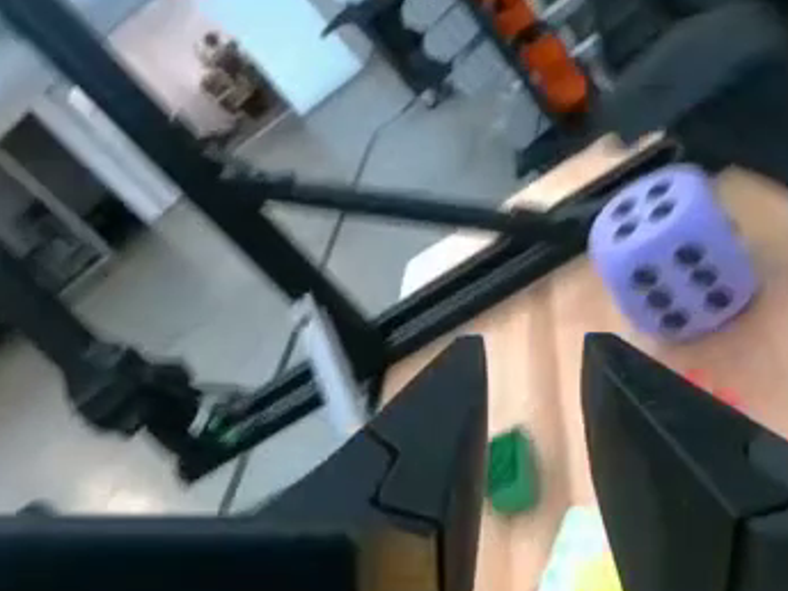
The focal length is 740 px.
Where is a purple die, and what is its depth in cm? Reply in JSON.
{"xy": [667, 253], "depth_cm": 43.4}
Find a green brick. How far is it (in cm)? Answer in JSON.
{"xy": [514, 493], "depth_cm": 44.3}
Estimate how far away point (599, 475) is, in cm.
9.5
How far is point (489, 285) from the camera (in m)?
0.665
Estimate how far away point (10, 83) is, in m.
5.021
